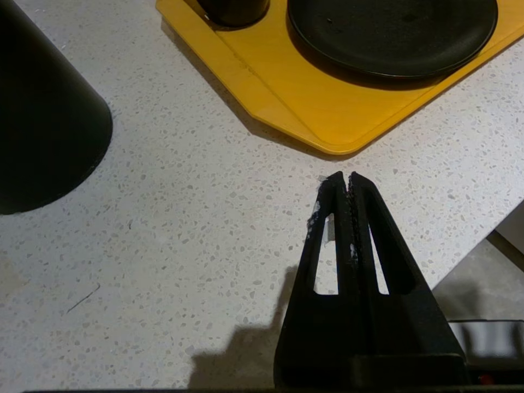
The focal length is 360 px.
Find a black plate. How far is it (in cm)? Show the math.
Position in the image: (397, 39)
Edges: (302, 39), (488, 39)
Apparent size = 488 − 302 = 186 px
Real size ≈ 16.9 cm
Depth = focal length × real size / apparent size = 360 × 16.9 / 186 = 32.7 cm
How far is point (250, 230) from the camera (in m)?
0.260
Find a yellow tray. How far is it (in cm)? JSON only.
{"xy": [333, 112], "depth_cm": 30.5}
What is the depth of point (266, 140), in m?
0.297
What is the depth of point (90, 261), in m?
0.252
